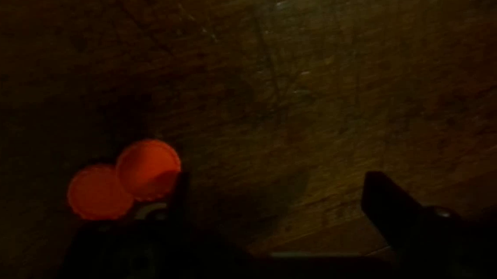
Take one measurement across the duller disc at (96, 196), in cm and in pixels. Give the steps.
Actual size ≈ 2.7 cm
Edge pixels: (73, 211), (118, 182)
Apparent size = √((118 - 73)² + (211 - 182)²) = 54 px
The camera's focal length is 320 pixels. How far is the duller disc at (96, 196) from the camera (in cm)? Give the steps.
Distance from the camera = focal length · actual size / apparent size = 320 · 2.7 / 54 = 16.0 cm
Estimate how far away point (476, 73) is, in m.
0.188
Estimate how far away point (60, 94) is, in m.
0.137
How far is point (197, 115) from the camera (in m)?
0.157
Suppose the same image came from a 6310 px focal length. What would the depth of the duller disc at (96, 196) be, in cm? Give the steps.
Distance from the camera = focal length · actual size / apparent size = 6310 · 2.7 / 54 = 315.5 cm
